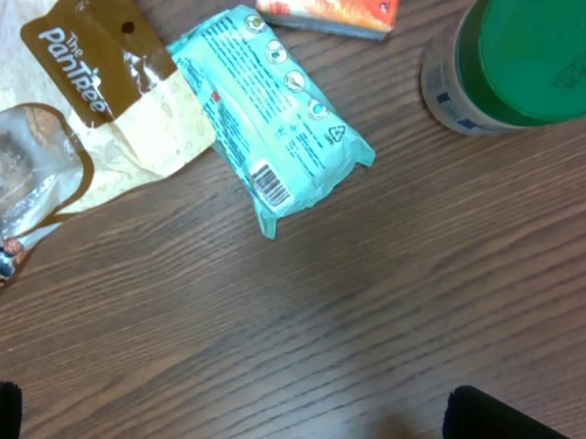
the packet seen at [291, 149] depth along approach from the gripper tips (centimetres):
18
sideways alignment to the barcode label seen at [271, 186] (centimetres):
2 to the right
the packet seen at [291, 149] side-to-side offset from the fingertips (centimetres):
3 to the right
